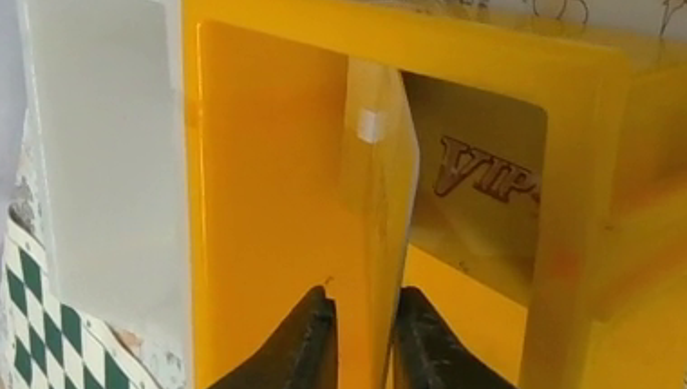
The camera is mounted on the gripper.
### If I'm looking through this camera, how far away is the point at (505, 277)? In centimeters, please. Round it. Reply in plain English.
The point at (505, 277) sits 18 centimeters from the camera.

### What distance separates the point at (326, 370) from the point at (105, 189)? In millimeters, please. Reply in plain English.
The actual distance between the point at (326, 370) and the point at (105, 189) is close to 234 millimeters.

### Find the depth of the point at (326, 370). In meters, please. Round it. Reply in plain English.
Seen from the camera, the point at (326, 370) lies at a depth of 0.11 meters.

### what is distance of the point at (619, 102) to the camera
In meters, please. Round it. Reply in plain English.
The estimated depth of the point at (619, 102) from the camera is 0.12 meters.

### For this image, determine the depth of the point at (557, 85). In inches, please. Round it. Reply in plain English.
The point at (557, 85) lies at roughly 5 inches from the camera.

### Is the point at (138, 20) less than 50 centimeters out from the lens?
yes

